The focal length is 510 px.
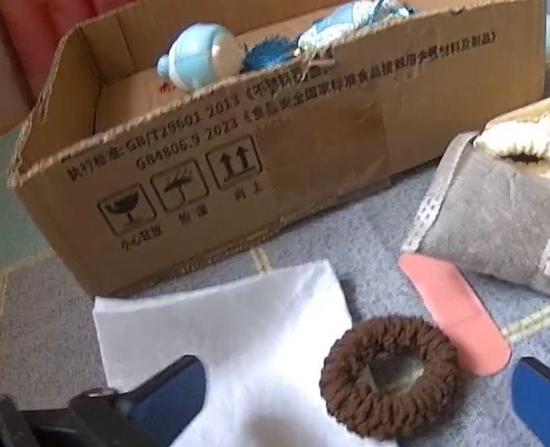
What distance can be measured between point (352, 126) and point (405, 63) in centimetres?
3.5

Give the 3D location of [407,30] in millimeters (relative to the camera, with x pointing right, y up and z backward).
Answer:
(52, 80, -191)

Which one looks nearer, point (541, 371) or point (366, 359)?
point (541, 371)

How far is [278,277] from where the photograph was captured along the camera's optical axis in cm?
19.5

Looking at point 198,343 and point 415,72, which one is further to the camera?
point 415,72

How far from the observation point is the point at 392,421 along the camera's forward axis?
0.140 m

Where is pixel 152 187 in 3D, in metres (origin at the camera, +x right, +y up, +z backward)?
(-0.050, 0.015, -0.201)

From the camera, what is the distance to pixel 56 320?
231 millimetres

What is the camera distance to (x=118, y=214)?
0.203 meters

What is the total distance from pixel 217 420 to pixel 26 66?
2.552 ft

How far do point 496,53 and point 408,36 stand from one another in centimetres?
5.1

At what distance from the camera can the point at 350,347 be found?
0.158 meters

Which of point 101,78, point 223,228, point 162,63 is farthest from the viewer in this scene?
point 101,78

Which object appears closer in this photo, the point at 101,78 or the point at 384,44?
the point at 384,44

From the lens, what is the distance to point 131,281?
0.740 ft

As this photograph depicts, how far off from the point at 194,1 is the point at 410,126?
0.835ft

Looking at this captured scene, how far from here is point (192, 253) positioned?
0.228m

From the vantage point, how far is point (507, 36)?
20.5 cm

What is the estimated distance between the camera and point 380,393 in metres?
0.145

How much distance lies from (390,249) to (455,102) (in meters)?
0.077

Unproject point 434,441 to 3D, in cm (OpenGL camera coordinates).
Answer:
(5.0, -7.2, -14.8)

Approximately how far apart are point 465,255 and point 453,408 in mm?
55

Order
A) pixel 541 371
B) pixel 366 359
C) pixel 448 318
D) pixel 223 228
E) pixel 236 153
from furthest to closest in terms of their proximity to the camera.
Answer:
pixel 223 228
pixel 236 153
pixel 448 318
pixel 366 359
pixel 541 371
